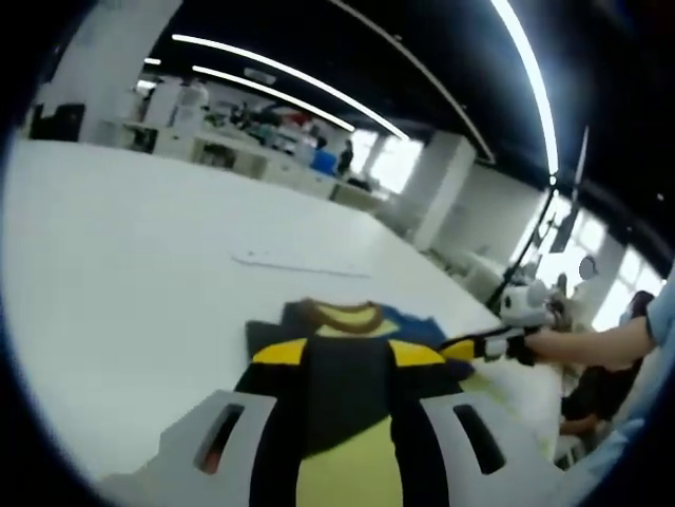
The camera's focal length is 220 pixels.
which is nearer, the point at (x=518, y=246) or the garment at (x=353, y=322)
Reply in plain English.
It's the garment at (x=353, y=322).
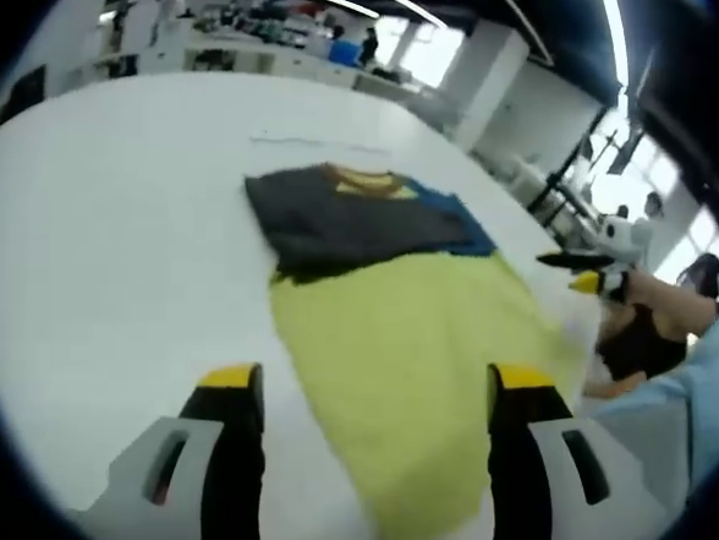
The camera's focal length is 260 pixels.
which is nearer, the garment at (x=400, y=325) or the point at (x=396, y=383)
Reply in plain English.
It's the point at (x=396, y=383).
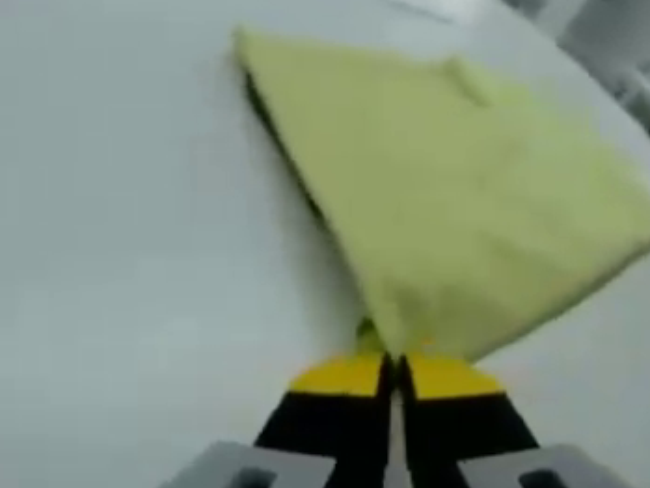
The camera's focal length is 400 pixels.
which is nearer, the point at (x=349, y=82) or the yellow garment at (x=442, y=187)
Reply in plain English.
It's the yellow garment at (x=442, y=187).
